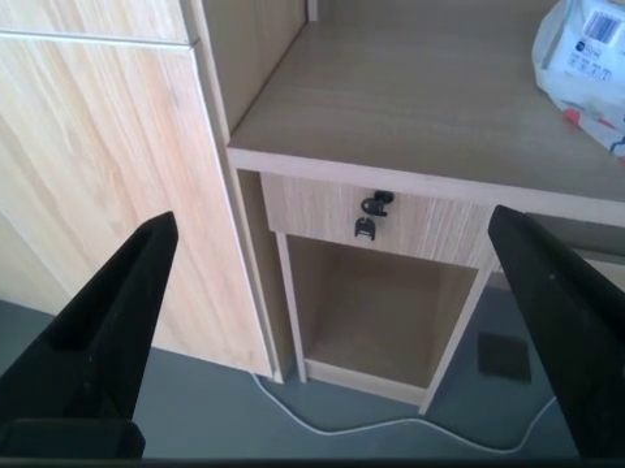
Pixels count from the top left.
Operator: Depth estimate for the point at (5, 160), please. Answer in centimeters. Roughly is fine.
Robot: Around 59 cm
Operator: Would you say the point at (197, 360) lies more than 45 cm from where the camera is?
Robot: Yes
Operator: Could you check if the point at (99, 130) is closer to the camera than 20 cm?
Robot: No
